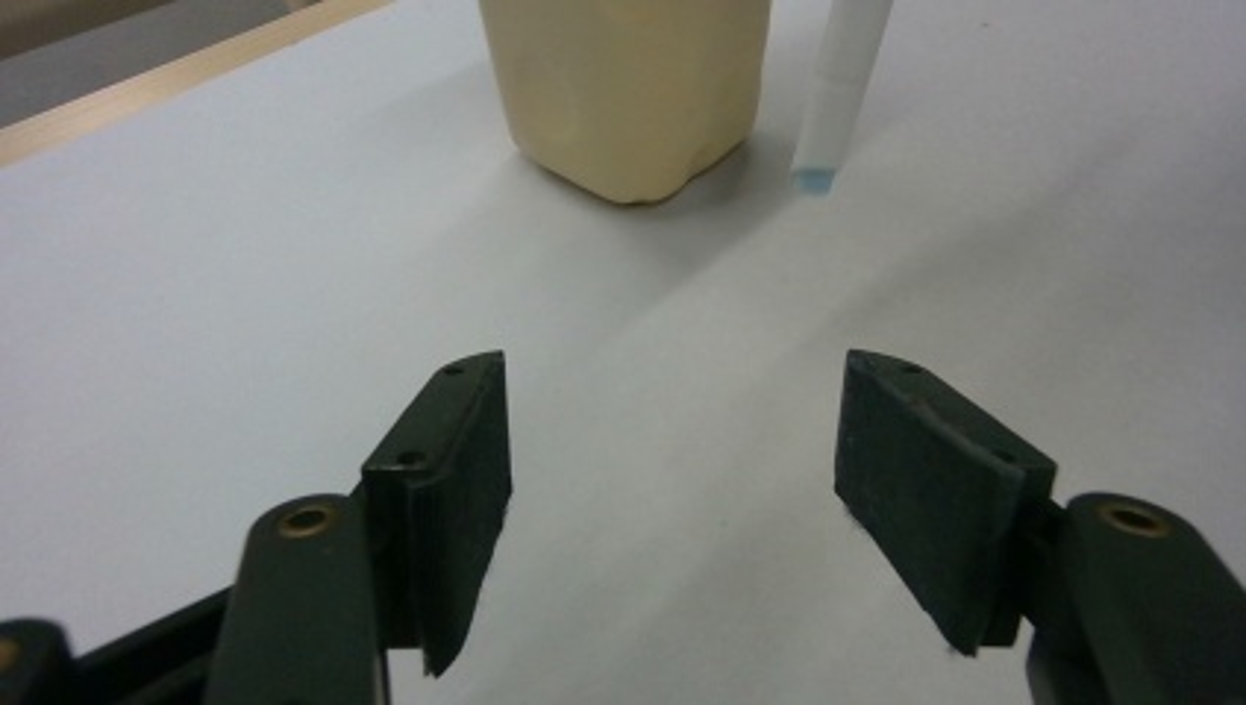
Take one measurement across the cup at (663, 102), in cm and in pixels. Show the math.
Real size ≈ 9.7 cm
Opposite edges: (503, 102), (759, 102)
Size in the image = 759 - 503 = 256 px
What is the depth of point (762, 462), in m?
0.178
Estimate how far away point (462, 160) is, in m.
0.278
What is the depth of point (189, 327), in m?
0.227
